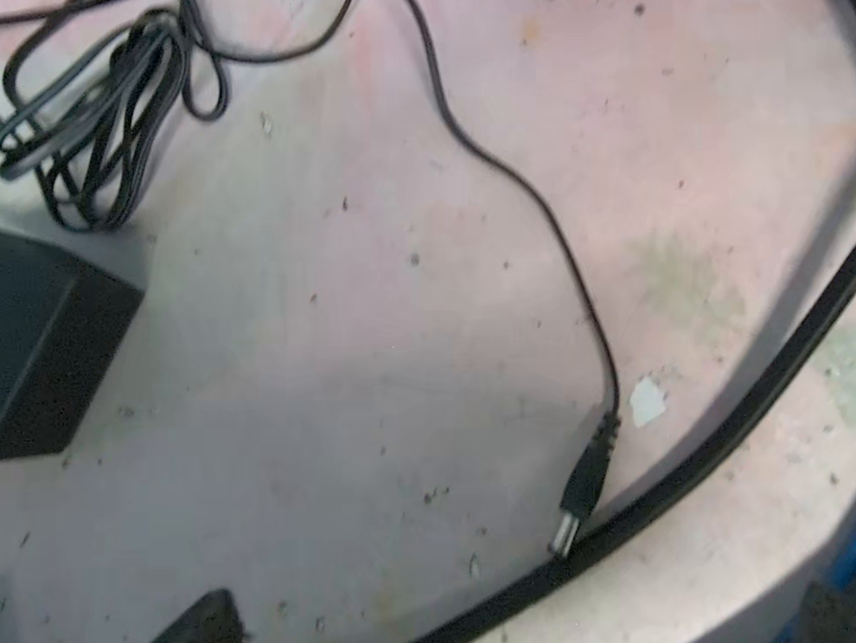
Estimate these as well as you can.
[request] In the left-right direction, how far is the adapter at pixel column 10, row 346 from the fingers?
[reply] Left by 127 millimeters
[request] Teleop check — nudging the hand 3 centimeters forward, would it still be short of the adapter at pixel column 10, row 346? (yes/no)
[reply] Yes
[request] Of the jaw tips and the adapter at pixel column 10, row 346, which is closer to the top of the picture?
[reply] The adapter at pixel column 10, row 346
